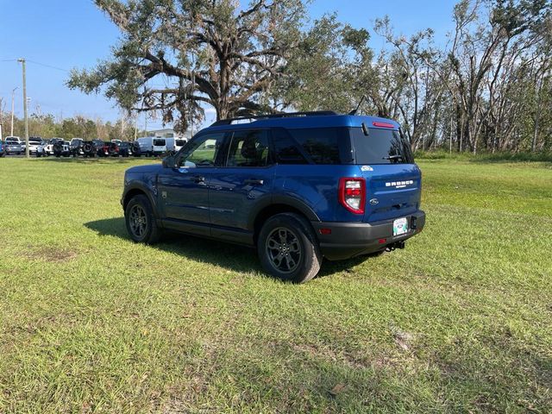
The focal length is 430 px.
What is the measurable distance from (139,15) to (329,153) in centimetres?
2383

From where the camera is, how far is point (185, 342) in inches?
130

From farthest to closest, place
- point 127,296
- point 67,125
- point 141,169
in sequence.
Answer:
1. point 67,125
2. point 141,169
3. point 127,296

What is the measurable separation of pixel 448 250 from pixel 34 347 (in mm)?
5118

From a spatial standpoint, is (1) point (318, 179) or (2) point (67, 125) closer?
(1) point (318, 179)

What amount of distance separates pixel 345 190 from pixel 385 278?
131cm

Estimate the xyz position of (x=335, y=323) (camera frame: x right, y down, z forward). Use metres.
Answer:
(0.50, 0.99, 3.67)

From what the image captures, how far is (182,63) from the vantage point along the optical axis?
2439 centimetres

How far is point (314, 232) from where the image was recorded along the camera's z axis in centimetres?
452

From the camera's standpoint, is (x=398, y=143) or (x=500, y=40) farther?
(x=500, y=40)

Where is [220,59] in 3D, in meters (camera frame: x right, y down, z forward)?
(-3.50, -9.24, 27.02)

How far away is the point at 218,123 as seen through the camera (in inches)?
224

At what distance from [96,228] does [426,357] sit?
6.03 m

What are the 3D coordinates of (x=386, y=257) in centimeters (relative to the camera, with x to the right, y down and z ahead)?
(147, 67, 572)

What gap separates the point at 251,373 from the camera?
2.90 metres

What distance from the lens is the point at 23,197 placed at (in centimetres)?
1130

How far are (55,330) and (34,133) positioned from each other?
84.4 meters

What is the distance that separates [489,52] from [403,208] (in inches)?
1638

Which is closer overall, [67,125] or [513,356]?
[513,356]

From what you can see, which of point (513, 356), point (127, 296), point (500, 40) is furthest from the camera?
point (500, 40)

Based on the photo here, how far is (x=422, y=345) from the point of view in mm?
3307

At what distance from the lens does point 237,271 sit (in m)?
5.12

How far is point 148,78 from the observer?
27094mm
